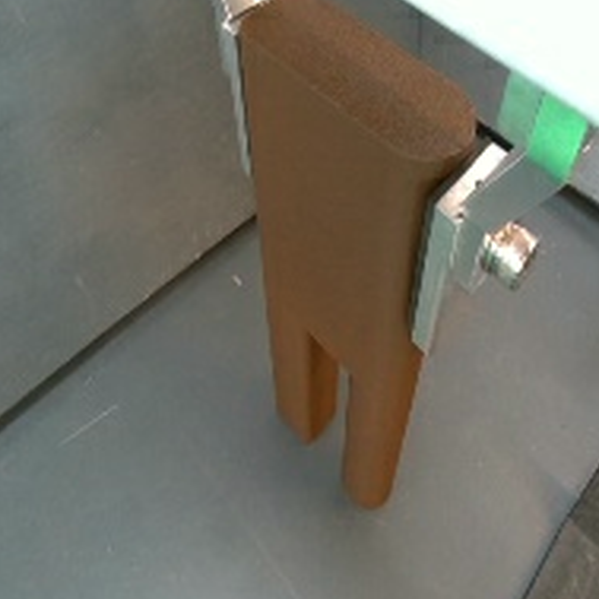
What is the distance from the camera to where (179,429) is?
0.24 m

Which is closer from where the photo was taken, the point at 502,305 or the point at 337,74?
the point at 337,74

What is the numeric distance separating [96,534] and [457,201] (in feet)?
0.63

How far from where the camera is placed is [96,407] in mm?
249

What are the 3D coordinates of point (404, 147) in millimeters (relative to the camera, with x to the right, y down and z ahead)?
(22, -24, 105)

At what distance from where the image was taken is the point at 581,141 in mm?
83

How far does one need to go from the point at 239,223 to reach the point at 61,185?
9.4cm

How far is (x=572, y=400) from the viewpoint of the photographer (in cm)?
24.2

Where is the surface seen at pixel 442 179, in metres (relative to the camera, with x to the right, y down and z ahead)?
(0.031, -0.020, 0.108)

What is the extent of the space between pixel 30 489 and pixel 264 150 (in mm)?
173

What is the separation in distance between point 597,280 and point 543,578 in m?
0.15

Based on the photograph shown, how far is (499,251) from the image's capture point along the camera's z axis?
104 mm

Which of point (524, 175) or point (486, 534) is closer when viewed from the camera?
point (524, 175)

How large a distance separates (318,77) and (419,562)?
6.31 inches

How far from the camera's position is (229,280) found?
28.7 centimetres

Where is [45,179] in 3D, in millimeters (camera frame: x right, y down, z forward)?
(-123, -44, 247)

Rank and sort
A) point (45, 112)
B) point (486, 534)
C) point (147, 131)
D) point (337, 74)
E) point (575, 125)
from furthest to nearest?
point (147, 131) → point (45, 112) → point (486, 534) → point (337, 74) → point (575, 125)

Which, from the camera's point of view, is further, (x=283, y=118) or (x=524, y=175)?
(x=283, y=118)

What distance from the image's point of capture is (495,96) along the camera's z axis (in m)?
0.33

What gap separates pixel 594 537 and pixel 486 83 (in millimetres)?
232

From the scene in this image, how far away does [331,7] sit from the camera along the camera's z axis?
0.13 m

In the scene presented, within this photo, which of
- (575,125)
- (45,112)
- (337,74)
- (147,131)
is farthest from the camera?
(147,131)

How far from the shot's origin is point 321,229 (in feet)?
0.46
